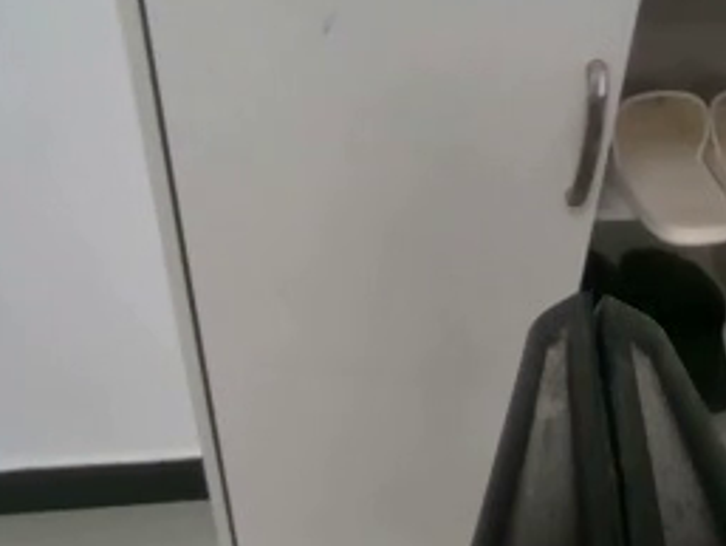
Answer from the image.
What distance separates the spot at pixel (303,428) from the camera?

It's roughly 46.1 cm from the lens.

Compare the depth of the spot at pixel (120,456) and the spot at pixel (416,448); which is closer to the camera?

The spot at pixel (416,448).

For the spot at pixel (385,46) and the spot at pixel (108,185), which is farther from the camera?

Probably the spot at pixel (108,185).

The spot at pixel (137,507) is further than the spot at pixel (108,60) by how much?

About 23.1 cm further away.

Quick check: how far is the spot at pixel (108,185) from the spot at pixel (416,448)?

About 26.0 cm, straight-line.

